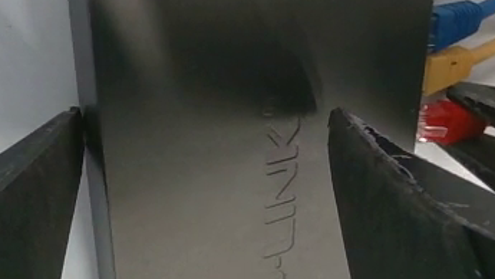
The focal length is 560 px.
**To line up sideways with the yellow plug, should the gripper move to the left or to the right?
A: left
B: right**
B: right

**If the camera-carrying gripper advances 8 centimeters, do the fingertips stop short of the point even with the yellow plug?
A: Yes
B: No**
B: No

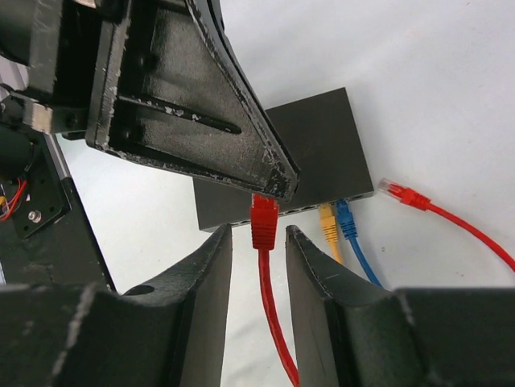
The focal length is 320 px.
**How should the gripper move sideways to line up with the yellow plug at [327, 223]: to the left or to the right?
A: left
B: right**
B: right

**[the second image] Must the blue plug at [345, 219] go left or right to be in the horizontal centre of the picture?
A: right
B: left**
B: left

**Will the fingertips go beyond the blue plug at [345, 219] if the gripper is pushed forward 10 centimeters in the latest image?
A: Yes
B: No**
A: Yes

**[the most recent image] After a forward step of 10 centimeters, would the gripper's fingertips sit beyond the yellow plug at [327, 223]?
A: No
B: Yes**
B: Yes

